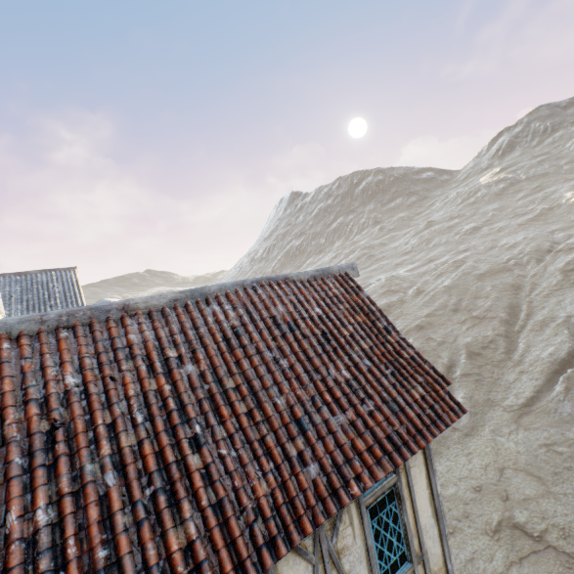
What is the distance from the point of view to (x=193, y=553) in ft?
10.1

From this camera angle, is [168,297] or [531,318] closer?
[168,297]

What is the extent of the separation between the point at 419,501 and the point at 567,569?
596 inches

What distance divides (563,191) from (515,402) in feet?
151

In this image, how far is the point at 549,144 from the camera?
7276 centimetres

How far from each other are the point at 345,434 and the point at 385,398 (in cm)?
110

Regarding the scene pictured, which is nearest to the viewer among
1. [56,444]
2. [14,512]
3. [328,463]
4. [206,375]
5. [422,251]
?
[14,512]

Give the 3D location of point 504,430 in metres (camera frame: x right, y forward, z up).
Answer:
(14.04, 20.49, -9.34)

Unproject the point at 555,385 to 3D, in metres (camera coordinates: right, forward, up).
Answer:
(18.17, 21.48, -6.72)

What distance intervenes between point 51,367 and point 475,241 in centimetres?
5544

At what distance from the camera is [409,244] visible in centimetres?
6172

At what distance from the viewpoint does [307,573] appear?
394cm

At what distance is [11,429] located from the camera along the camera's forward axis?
131 inches

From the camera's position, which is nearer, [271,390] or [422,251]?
[271,390]

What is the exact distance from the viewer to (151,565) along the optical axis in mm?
2910

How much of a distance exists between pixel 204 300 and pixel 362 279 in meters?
51.5

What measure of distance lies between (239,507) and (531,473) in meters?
21.2

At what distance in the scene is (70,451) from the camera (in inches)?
135

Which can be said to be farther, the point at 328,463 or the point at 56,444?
the point at 328,463

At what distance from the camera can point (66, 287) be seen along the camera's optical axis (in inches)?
555

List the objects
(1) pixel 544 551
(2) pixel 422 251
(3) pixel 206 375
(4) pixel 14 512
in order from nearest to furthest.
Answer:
(4) pixel 14 512 → (3) pixel 206 375 → (1) pixel 544 551 → (2) pixel 422 251

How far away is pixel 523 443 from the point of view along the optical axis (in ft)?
62.9

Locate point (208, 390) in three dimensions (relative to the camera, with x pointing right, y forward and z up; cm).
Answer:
(-112, 443, -148)
